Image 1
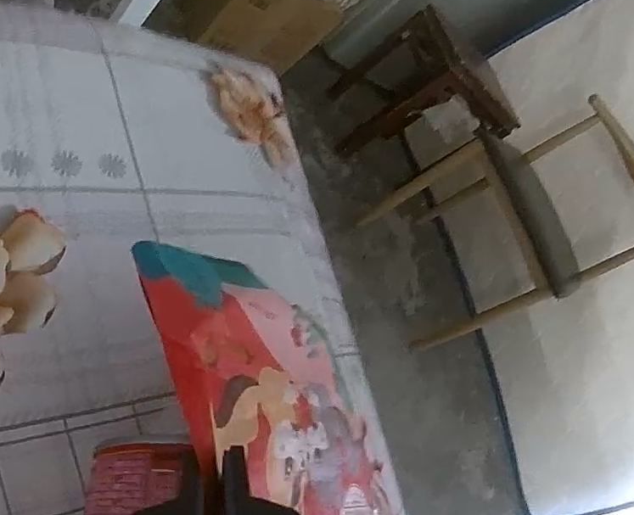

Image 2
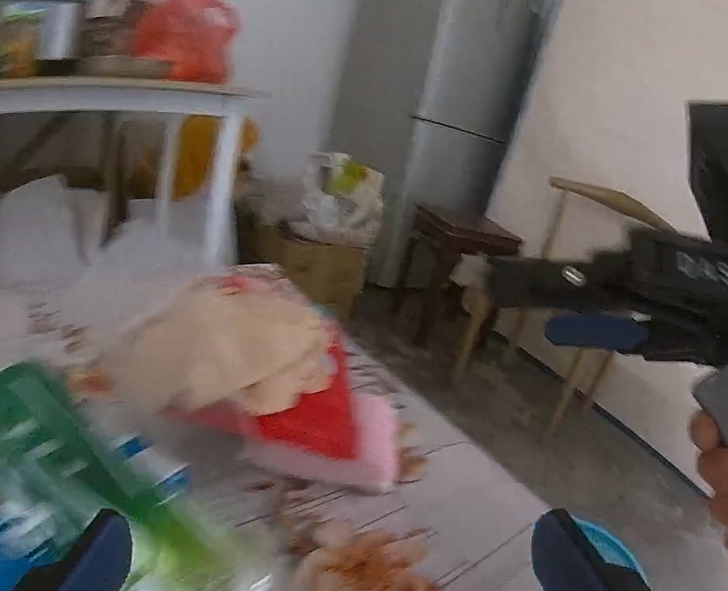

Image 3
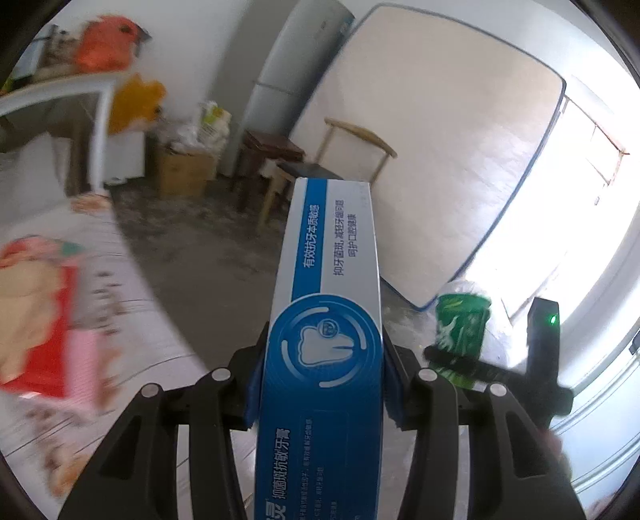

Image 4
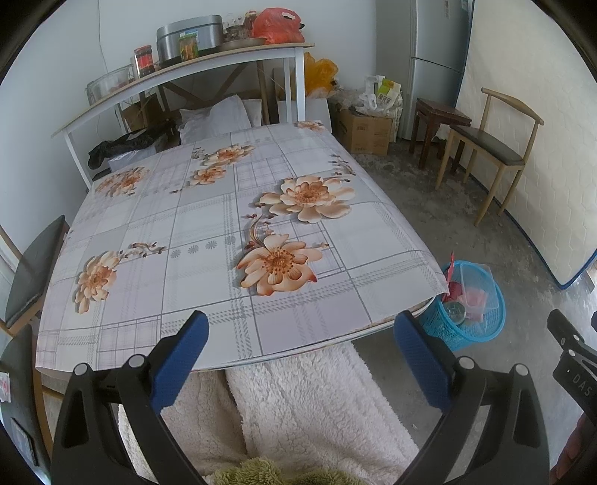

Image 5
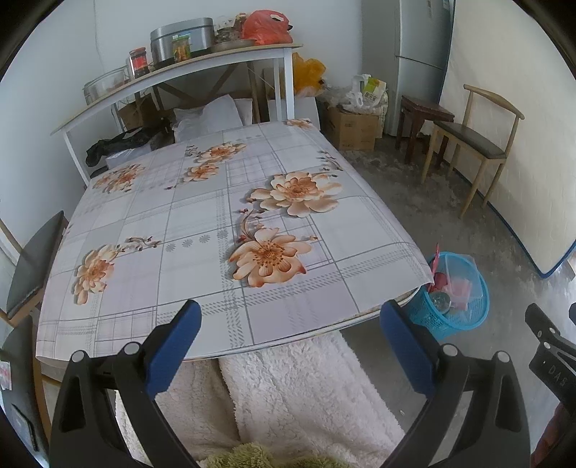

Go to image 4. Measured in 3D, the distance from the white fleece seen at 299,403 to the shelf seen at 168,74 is 936 mm.
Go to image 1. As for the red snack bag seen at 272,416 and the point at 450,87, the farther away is the point at 450,87.
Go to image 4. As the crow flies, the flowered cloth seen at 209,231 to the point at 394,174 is 1232 mm.
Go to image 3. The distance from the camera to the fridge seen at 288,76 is 1254 mm.
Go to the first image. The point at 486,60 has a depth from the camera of 1589 mm.
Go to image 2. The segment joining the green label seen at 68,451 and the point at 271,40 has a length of 2111 mm.
